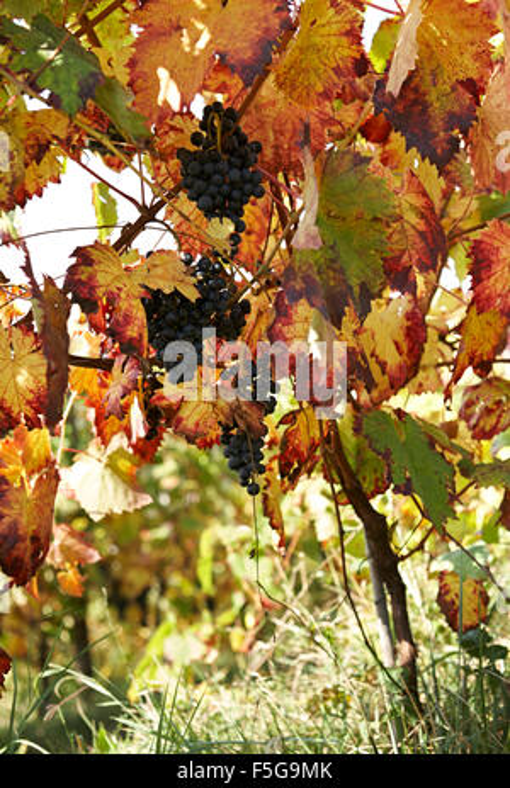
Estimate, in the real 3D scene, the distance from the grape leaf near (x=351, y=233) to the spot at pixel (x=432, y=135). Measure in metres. 0.12
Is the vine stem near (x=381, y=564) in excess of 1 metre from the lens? Yep
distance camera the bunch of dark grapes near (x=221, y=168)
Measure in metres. 1.29
